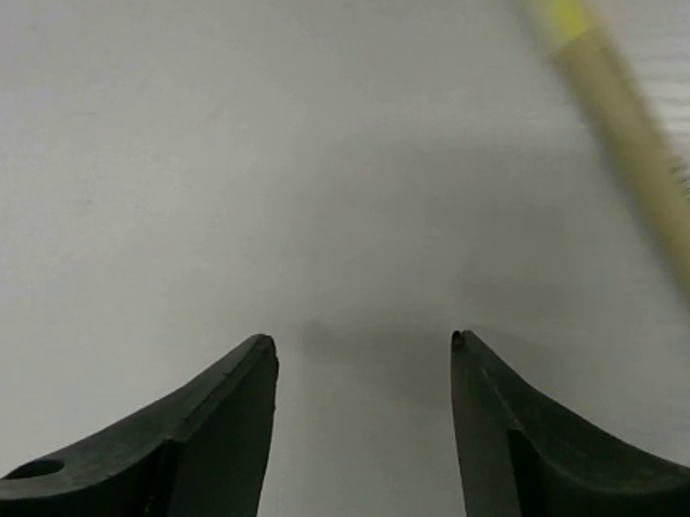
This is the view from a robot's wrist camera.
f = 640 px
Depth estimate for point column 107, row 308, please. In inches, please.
8.2 in

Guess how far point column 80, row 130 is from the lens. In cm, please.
20.6 cm

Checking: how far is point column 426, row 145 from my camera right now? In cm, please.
15.8 cm

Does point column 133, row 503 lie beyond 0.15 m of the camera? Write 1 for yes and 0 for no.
0

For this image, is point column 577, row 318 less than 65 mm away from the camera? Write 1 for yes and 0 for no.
0

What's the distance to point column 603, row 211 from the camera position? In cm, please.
14.2 cm

